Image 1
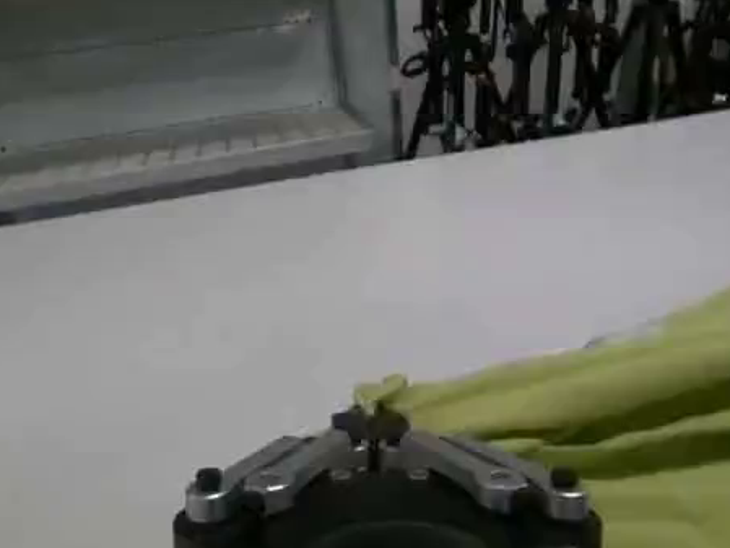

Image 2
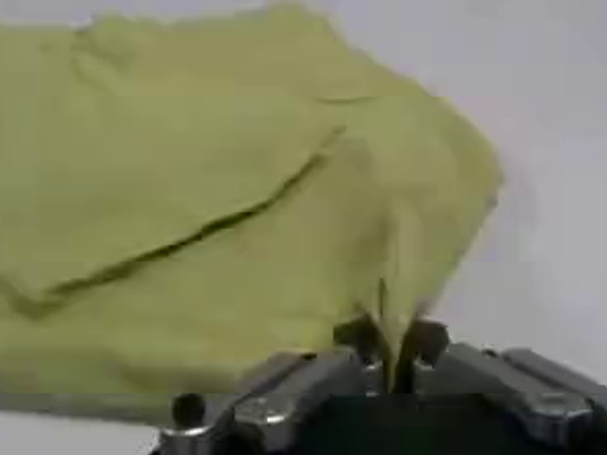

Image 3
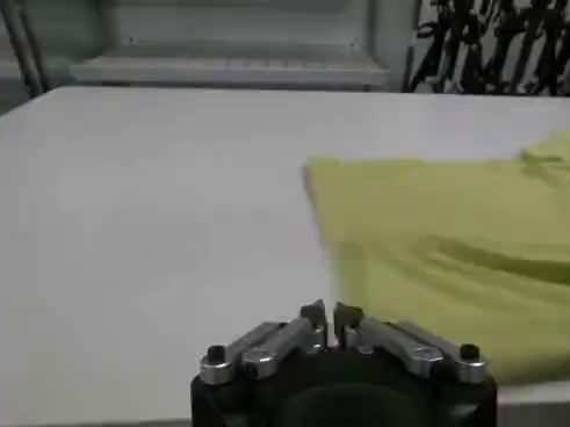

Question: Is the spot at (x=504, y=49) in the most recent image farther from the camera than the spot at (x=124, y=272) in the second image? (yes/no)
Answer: yes

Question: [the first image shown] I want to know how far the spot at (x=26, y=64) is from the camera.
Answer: about 121.5 centimetres

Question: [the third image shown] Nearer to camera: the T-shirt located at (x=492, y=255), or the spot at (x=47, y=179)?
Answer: the T-shirt located at (x=492, y=255)

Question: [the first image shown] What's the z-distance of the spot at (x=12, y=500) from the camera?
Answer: about 23.7 centimetres

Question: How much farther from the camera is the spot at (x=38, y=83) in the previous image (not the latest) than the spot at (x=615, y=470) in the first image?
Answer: 16.1 centimetres

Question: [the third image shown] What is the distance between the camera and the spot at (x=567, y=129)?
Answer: about 54.9 centimetres

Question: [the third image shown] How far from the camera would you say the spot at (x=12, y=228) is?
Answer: about 32.5 centimetres

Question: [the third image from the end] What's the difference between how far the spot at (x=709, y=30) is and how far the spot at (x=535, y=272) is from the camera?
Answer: about 89.5 centimetres

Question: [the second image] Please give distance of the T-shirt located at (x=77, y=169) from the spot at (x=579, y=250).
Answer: about 23.0 centimetres

